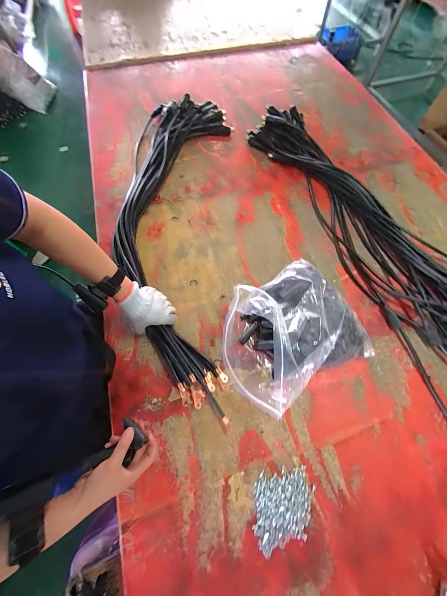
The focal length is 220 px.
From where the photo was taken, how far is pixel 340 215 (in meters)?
0.741

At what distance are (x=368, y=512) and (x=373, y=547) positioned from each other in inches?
1.89

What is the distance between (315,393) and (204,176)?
0.786 metres

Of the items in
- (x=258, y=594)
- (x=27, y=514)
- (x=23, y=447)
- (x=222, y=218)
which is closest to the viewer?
(x=27, y=514)

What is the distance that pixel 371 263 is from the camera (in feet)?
2.166

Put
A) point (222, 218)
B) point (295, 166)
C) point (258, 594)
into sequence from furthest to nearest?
point (295, 166), point (222, 218), point (258, 594)

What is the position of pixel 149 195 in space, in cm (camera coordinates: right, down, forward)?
(-24.9, -34.2, 76.7)

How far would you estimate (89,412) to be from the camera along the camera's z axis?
1.453 feet

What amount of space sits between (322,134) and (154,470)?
4.134 ft

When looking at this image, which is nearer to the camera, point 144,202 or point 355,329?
point 355,329

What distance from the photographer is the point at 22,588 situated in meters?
0.894

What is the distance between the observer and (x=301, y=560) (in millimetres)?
398

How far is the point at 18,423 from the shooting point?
1.149ft

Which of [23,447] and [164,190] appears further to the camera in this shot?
[164,190]

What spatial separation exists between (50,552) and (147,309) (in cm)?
130.3

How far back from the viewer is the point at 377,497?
1.419ft

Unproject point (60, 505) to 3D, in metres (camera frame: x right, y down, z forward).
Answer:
(-0.239, 0.306, 0.332)

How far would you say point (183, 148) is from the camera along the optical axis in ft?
2.900

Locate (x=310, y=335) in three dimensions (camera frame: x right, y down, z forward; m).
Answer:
(0.175, 0.076, 0.447)

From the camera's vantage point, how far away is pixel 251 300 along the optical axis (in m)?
0.536

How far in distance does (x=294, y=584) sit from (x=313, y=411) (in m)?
0.284

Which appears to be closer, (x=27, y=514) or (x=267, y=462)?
(x=27, y=514)

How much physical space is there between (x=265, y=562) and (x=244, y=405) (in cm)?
26.5
